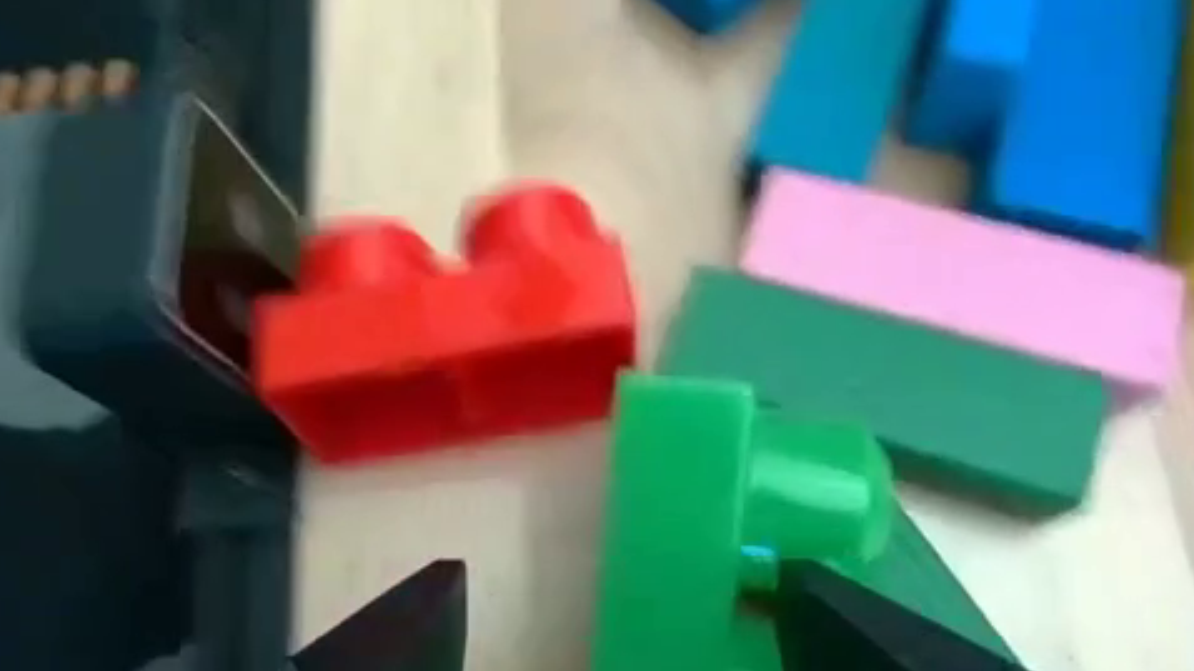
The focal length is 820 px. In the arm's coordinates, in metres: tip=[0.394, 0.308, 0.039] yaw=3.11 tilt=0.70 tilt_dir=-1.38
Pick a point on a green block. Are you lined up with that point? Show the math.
Green block: pixel (679, 609)
Going straight down, the gripper lands at: (621, 587)
Error right in the picture ~ 0.008 m
Error up in the picture ~ -0.003 m
Picture right, in the arm's axes = (cos(yaw), sin(yaw)) = (cos(3.11), sin(3.11)) = (-1.000, 0.032)
Picture up, in the arm's axes = (-sin(yaw), cos(yaw)) = (-0.032, -1.000)
Move = error right * picture right + error up * picture up = 0.008 * (-1.000, 0.032) + (-0.003) * (-0.032, -1.000) = (-0.008, 0.003) m
Goal = tip + move = (0.394, 0.308) + (-0.008, 0.003) = (0.386, 0.311) m
Length of the move = sqrt((-0.008)**2 + 0.003**2) = 0.009 m
Lined up (within 0.02 m)? 0.009 < 0.02, so yes
